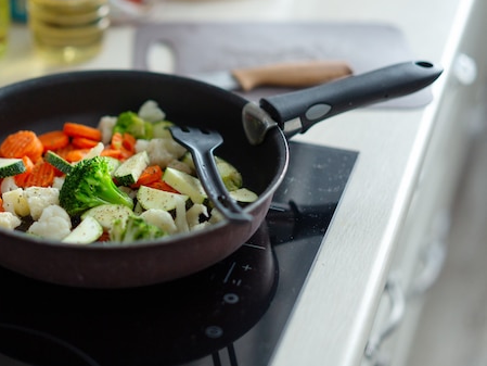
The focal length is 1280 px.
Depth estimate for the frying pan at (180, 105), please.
113.8 centimeters
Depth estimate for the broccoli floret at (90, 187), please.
99.4 centimeters
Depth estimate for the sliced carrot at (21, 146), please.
108.9 centimeters
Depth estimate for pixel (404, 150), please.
114.3 centimeters
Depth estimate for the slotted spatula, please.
101.5 centimeters
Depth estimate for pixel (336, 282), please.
97.0 centimeters
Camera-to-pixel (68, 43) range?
130.3 centimeters
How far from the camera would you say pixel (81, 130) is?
112.0 centimeters
